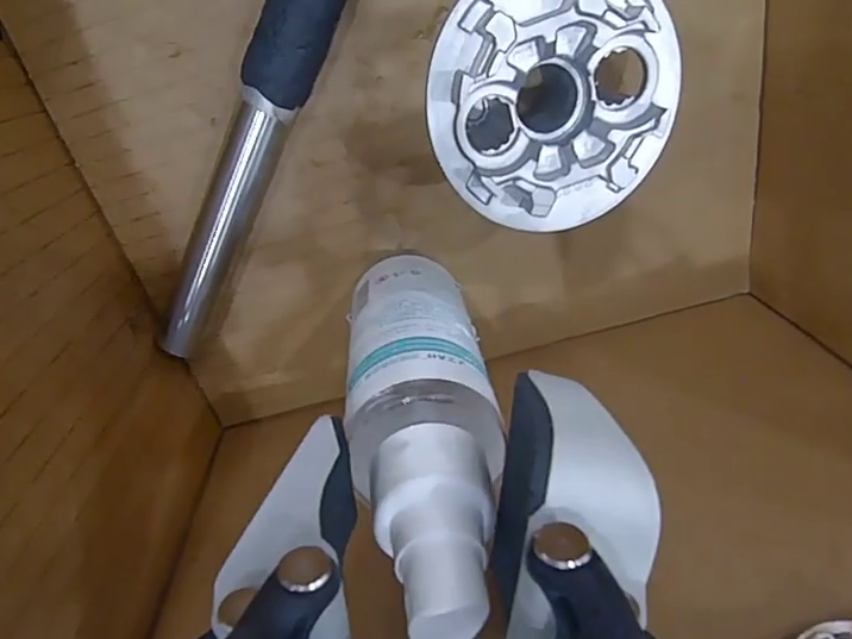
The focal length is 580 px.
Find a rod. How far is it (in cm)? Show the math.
Position in the image: (293, 36)
Edge pixels: (252, 40), (320, 67)
Span in the image = sqrt((320 - 252)**2 + (67 - 40)**2) = 73 px
Physical span ~ 2.0 cm
Depth = focal length * physical span / span in the image = 580 * 2.0 / 73 = 15.9 cm
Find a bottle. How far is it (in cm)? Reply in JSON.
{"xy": [431, 455], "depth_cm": 10.9}
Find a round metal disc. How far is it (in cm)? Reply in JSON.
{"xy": [557, 62], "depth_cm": 18.2}
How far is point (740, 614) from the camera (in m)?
0.14
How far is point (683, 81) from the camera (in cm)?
19.3
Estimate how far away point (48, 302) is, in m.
0.17
